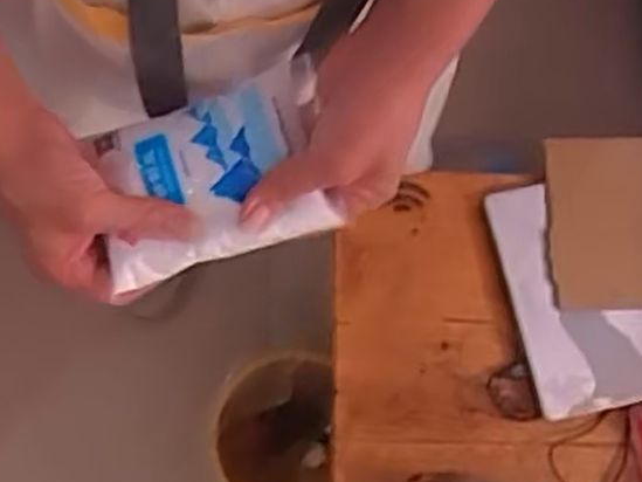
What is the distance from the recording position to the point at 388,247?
1060 mm

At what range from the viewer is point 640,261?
1063mm

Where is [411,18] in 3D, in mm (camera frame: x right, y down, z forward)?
(51, -128, 534)

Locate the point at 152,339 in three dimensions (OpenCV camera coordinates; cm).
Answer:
(-31.2, 18.3, 169.8)

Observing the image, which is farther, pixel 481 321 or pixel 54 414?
pixel 54 414

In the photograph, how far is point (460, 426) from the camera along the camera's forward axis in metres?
1.035

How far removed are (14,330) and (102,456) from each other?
0.271 metres

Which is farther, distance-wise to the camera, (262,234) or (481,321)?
(481,321)

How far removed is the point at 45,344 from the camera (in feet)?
5.318

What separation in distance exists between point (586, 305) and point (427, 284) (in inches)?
6.68

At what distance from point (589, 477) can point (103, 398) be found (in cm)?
90.0

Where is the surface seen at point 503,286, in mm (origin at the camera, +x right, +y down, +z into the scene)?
(198, 48, 1053)

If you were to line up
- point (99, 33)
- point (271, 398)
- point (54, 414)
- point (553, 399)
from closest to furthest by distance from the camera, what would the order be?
1. point (99, 33)
2. point (553, 399)
3. point (271, 398)
4. point (54, 414)

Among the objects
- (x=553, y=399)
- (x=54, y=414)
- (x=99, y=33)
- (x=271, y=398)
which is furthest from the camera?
(x=54, y=414)

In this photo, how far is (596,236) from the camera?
1063 millimetres

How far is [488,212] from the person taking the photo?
106.7 centimetres

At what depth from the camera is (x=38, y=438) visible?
5.190 feet

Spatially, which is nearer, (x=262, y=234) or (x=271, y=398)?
(x=262, y=234)

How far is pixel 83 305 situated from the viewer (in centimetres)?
165.4

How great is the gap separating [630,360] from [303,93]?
0.594m

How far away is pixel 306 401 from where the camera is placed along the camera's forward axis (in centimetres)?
146.9

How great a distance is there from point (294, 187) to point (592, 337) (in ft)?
1.918

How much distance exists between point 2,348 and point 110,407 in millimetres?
221
